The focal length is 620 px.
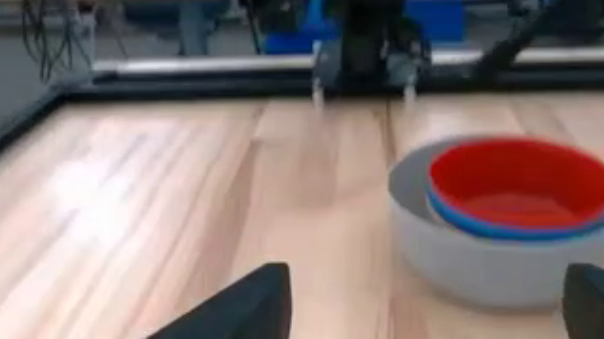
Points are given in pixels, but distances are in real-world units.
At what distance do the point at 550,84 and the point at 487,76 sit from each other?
3.05 inches

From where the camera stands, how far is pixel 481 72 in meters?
0.718

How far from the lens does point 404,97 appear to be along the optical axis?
2.390 feet

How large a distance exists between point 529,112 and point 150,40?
2.673 meters

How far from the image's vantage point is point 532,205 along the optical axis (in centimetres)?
41.4

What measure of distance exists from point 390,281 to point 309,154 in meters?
0.220

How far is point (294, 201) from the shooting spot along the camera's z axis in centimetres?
51.6

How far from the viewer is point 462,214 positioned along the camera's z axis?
346mm

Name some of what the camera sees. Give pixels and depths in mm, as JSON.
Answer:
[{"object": "red bowl", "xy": [527, 180], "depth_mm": 422}]

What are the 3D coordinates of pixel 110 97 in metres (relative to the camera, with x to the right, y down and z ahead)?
(-0.232, -0.088, 0.790)

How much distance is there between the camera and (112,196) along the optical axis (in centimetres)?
54.8

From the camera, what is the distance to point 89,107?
77.2 cm

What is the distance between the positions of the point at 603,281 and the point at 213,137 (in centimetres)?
58.5

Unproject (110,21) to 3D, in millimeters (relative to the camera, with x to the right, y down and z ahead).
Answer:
(-934, -730, 3193)

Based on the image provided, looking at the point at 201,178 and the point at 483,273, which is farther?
the point at 201,178

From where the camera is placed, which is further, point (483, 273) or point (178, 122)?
point (178, 122)

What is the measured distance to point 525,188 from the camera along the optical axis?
0.423 meters
